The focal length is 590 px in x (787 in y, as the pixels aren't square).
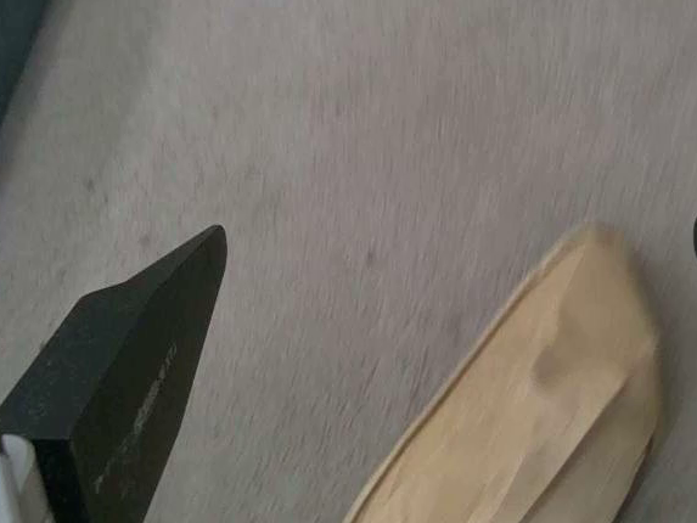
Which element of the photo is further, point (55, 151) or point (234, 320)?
point (55, 151)

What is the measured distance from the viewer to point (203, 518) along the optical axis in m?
0.390

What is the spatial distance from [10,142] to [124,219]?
0.251 metres

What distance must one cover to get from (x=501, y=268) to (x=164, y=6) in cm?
44.7

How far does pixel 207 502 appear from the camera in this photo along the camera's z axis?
15.40 inches

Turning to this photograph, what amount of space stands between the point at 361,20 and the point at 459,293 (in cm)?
19.4

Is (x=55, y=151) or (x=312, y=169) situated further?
(x=55, y=151)

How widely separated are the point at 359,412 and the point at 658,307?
16.9 centimetres

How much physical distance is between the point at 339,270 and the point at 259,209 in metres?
0.092

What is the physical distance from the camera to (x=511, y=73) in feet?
1.111

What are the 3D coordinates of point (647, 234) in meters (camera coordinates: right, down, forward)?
(0.144, -0.010, 0.270)

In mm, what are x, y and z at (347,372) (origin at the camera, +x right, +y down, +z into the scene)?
(1, 50, 358)

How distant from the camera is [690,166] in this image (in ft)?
0.871

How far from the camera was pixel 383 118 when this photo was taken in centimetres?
39.5

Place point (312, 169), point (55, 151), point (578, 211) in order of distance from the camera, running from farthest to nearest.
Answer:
point (55, 151), point (312, 169), point (578, 211)

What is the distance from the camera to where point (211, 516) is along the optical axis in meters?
0.386

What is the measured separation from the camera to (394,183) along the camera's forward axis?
0.374 meters

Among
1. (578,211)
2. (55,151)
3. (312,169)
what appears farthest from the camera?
(55,151)

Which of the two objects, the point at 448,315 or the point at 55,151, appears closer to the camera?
the point at 448,315

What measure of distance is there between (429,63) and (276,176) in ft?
0.433

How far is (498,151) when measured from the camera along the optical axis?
0.331 metres

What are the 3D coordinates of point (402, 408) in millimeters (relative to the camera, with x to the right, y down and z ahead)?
(31, 61, 331)

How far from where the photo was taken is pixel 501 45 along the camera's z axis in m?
0.349
